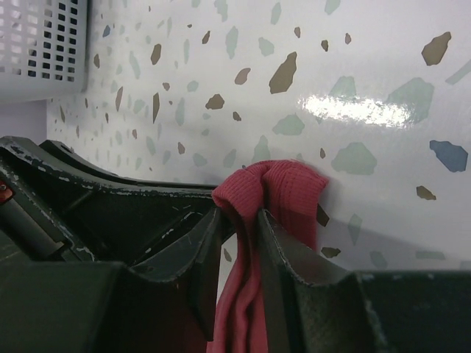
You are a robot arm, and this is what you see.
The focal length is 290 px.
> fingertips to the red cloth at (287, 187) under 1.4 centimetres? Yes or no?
no
